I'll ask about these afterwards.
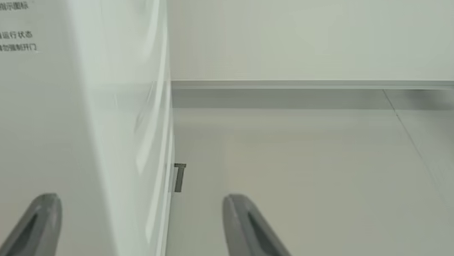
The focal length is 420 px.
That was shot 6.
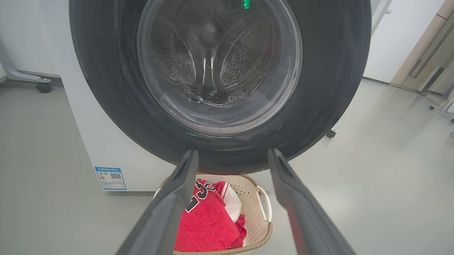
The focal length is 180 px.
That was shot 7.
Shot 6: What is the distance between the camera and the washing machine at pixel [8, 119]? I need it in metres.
0.218m

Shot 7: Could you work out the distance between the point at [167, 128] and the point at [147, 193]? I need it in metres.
0.273m

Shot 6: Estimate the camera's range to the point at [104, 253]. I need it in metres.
0.283m

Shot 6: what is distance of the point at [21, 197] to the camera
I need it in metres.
0.248m

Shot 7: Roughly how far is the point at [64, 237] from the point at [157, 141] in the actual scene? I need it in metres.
0.317m

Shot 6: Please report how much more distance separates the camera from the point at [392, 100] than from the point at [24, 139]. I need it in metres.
0.807m

